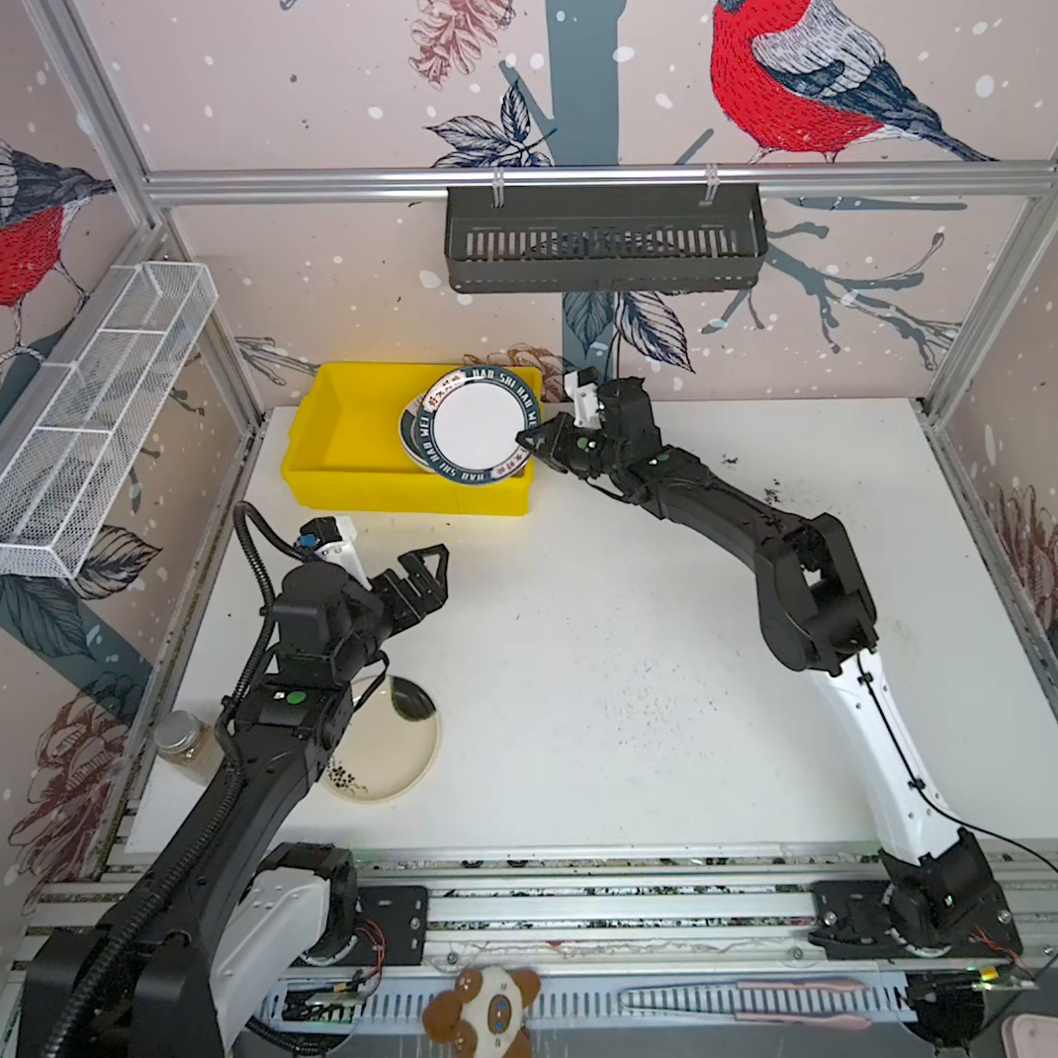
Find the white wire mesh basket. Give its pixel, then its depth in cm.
(43, 512), 71.7 cm
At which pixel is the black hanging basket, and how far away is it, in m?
(499, 237), 0.972 m
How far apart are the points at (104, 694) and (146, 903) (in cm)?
55.4
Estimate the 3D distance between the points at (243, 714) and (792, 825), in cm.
60.9
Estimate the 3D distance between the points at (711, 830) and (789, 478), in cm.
55.3
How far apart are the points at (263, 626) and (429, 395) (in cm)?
49.7
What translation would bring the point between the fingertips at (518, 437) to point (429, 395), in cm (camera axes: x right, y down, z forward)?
-13.1, -6.3, 2.1
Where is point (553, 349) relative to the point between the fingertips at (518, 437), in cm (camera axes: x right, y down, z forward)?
4.8, -15.7, 18.4
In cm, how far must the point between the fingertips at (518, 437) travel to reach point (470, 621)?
26.6
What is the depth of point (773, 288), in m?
1.120
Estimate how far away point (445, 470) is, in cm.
102.2
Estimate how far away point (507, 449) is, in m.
1.035
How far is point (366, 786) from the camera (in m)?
0.836
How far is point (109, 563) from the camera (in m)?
0.912
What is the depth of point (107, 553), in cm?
90.7
